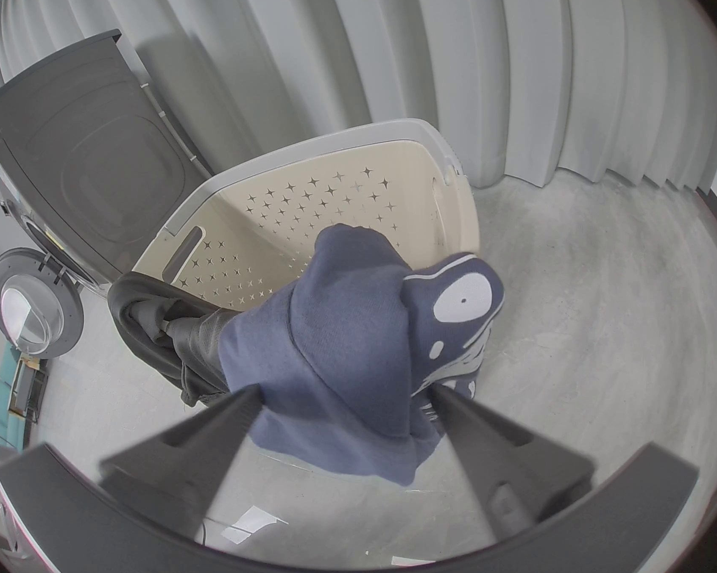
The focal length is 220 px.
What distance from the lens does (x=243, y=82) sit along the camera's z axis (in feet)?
1.265

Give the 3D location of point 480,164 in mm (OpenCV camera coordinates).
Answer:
(365, -351, 548)

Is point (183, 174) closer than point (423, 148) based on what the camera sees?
No

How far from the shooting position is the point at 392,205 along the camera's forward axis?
0.299 m

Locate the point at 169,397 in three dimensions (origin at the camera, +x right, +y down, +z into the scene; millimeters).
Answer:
(-556, 347, 484)

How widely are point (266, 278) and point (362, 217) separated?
25.0 cm

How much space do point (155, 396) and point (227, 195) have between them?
0.693 metres

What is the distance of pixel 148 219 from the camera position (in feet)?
1.163

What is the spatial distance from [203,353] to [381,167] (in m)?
0.275

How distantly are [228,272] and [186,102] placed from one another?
0.584 m

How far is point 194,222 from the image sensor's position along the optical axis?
294 mm

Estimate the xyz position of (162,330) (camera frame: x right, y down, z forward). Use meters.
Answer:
(-0.190, 0.047, 0.165)

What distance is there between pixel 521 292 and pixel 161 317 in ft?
1.961

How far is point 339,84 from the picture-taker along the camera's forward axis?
0.410 meters

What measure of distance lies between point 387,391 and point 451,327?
0.106 feet

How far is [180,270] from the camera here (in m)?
0.277

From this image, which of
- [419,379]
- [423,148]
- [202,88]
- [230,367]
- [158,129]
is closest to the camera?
[419,379]

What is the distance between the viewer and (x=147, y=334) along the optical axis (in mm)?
161

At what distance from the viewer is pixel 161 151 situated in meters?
0.357

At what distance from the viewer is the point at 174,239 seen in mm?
267

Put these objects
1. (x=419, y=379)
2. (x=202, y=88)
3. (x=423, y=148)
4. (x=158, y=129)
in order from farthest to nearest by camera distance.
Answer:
(x=202, y=88) > (x=158, y=129) > (x=423, y=148) > (x=419, y=379)

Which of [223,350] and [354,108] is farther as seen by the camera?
[354,108]
